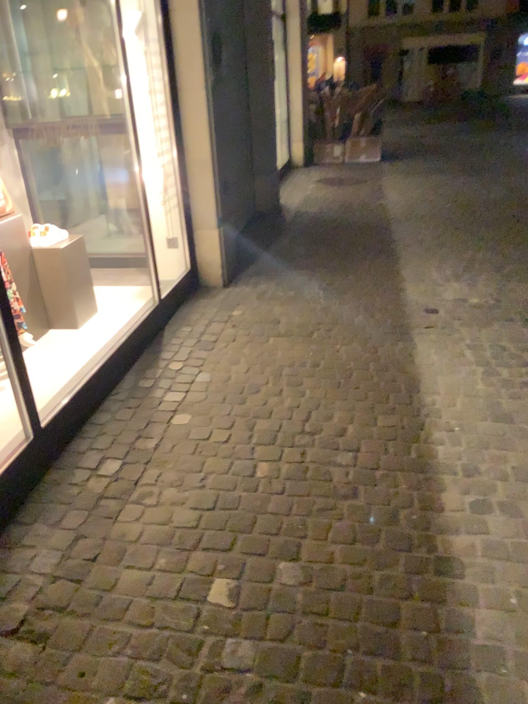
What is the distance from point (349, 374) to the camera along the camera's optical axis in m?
2.93

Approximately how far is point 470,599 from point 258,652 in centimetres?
62

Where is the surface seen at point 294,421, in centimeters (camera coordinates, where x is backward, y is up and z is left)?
(-257, -34, -14)

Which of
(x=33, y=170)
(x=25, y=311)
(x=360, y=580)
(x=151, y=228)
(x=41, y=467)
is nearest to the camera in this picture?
(x=360, y=580)

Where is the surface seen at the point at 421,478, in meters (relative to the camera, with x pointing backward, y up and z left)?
(-2.17, -0.50, -0.59)

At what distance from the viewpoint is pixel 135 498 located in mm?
2131

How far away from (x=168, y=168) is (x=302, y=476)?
2.67m

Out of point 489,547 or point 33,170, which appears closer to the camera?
point 489,547

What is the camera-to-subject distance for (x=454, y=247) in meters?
4.78

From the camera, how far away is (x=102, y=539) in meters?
1.94

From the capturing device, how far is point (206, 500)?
2.11m

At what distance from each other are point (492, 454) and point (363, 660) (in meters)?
1.10

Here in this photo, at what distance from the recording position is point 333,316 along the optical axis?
364 centimetres

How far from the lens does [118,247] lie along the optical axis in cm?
474

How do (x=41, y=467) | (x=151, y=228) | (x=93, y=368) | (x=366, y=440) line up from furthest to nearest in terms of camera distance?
(x=151, y=228), (x=93, y=368), (x=366, y=440), (x=41, y=467)

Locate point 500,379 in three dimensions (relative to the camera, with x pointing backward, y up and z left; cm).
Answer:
(-282, -17, -115)

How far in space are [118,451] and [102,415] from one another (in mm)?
301

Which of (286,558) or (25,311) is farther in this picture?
(25,311)

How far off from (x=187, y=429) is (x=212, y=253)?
1.91m

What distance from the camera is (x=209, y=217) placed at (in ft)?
13.3

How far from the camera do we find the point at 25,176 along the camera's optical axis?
4.37m

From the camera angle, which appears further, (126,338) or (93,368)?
(126,338)

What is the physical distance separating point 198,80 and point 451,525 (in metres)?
3.09
